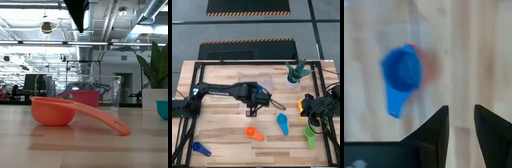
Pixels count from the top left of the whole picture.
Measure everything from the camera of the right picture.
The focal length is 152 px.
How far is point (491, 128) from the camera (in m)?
0.073
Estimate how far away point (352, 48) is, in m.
0.359
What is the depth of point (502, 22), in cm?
26.8
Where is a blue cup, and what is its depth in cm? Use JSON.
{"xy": [403, 74], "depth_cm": 29.8}
